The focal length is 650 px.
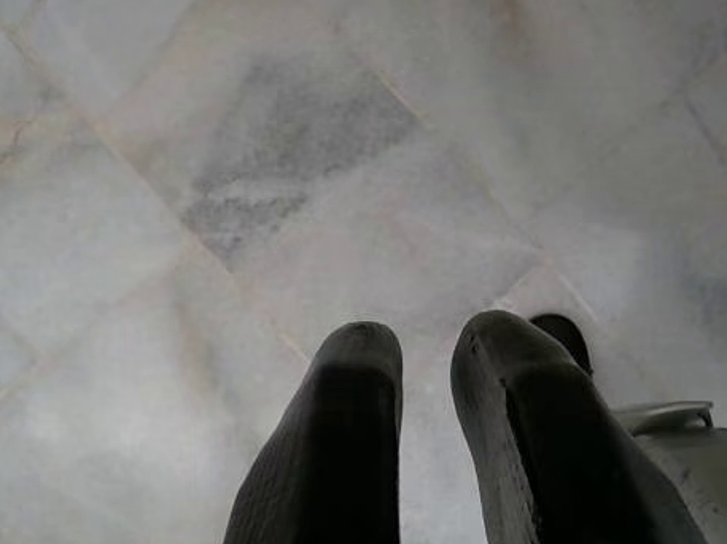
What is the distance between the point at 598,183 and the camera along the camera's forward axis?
0.645 metres

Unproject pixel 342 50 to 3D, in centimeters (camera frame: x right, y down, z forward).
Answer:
(-2.2, -22.9, 68.9)

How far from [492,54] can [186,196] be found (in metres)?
0.355

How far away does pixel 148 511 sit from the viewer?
749 mm

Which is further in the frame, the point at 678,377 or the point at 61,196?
the point at 61,196

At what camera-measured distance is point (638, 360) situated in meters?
0.643

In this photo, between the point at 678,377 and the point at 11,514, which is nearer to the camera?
the point at 678,377

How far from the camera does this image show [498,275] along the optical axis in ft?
2.183

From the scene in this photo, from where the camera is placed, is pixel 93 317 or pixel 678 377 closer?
pixel 678 377

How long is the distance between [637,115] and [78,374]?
665 mm

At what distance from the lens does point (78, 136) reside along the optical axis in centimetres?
74.8

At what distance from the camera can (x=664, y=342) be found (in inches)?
25.13

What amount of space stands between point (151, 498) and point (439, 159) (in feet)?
1.634

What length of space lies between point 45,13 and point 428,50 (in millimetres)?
433

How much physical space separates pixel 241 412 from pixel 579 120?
47.0 cm

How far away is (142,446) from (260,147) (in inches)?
14.28

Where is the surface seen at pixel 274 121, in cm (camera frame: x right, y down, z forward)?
(-9.4, -15.9, 70.3)

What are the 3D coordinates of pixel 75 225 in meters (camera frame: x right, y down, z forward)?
(-0.326, -0.053, 0.753)

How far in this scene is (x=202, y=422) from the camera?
73.3cm

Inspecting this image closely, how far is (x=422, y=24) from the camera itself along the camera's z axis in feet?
2.214

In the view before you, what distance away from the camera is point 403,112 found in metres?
0.679
